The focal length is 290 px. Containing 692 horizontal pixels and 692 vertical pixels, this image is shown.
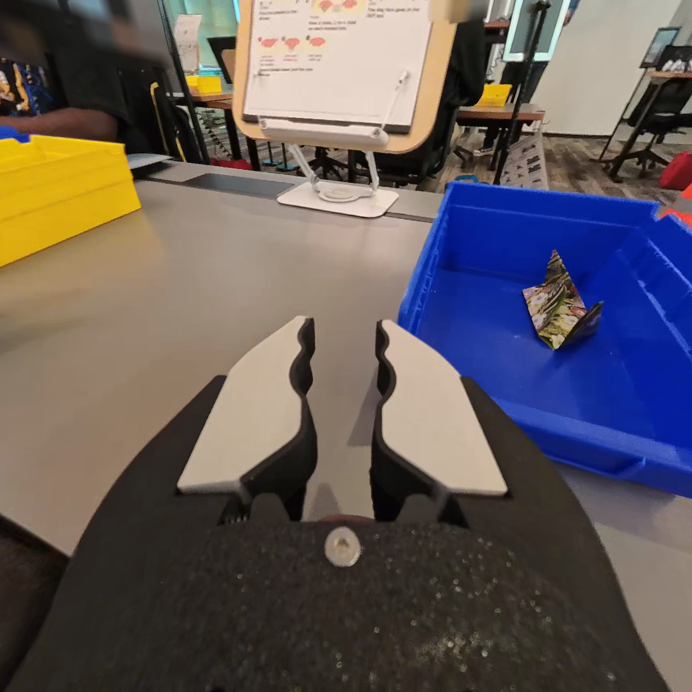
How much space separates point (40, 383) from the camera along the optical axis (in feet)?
0.830

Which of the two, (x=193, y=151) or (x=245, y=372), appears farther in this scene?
(x=193, y=151)

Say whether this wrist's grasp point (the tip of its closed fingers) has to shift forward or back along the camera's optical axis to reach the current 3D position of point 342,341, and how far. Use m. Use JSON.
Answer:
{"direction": "forward", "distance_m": 0.155}

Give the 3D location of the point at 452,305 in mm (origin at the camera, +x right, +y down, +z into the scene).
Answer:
(126, -48, 342)

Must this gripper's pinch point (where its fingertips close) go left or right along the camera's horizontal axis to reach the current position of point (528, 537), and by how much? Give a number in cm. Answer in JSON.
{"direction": "right", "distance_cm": 3.5}

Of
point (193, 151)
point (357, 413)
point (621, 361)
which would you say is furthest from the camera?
point (193, 151)

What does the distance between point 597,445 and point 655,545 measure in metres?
0.075

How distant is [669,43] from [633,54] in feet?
4.386

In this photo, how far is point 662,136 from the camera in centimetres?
325.4

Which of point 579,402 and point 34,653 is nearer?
point 34,653

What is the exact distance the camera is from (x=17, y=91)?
915mm

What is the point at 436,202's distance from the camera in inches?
23.71

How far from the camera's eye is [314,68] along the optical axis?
451 mm

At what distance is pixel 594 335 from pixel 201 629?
386mm

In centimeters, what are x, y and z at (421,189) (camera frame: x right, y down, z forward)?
(56.4, -116.4, 215.8)

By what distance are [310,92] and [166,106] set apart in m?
1.220

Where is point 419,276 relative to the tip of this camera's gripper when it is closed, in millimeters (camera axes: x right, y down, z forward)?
(51, -36, 54)

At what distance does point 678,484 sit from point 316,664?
0.741ft

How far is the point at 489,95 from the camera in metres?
1.997

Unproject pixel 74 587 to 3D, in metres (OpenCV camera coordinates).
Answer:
(-0.044, 0.039, 0.047)

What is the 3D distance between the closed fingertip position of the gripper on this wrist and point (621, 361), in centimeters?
29.5

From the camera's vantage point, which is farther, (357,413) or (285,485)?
(357,413)

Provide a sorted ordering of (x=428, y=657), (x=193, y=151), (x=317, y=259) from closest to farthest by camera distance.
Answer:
(x=428, y=657), (x=317, y=259), (x=193, y=151)

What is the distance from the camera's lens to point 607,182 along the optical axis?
122.26 inches

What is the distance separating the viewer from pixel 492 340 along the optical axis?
0.977 ft

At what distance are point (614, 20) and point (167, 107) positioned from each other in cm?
603.6

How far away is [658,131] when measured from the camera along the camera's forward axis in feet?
10.123
